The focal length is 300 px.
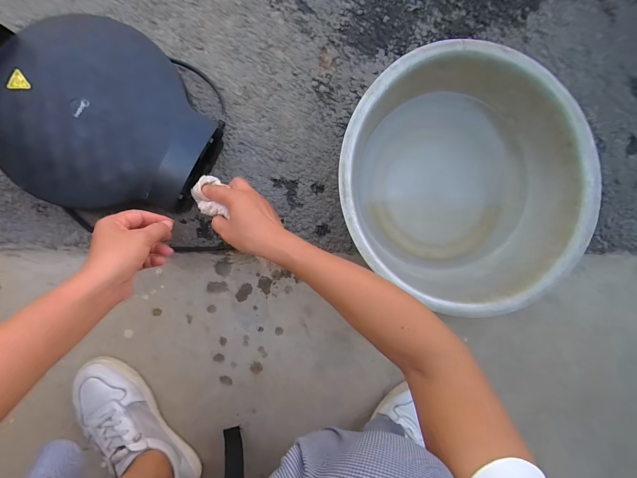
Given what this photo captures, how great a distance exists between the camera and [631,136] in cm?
51.4

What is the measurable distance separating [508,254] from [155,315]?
0.539 meters

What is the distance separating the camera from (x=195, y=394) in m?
0.475

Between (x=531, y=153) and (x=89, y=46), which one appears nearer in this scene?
(x=89, y=46)

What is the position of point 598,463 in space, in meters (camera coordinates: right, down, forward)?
(0.578, 0.463, 0.626)

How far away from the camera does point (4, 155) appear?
1.251 ft

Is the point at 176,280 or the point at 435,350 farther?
the point at 176,280

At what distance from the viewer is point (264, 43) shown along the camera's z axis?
47.6cm

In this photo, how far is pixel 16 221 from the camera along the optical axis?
44.4 cm

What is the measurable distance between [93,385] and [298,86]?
53.2 cm

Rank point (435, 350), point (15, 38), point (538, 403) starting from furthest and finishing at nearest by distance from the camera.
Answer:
point (538, 403) > point (15, 38) > point (435, 350)

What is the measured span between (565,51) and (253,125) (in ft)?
1.770

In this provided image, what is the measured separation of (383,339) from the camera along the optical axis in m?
0.303

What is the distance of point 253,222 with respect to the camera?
35.5 cm

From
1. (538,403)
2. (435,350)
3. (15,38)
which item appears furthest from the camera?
(538,403)

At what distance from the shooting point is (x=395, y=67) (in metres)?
0.388

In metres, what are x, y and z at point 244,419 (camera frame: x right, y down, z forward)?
(-0.118, 0.289, 0.486)

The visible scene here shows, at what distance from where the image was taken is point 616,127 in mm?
514

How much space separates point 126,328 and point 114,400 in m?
0.097

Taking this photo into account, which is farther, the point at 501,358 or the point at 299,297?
the point at 501,358

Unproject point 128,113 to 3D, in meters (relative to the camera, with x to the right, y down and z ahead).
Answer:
(-0.244, -0.162, 0.391)

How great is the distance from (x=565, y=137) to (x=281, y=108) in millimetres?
408

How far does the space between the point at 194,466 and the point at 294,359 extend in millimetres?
213
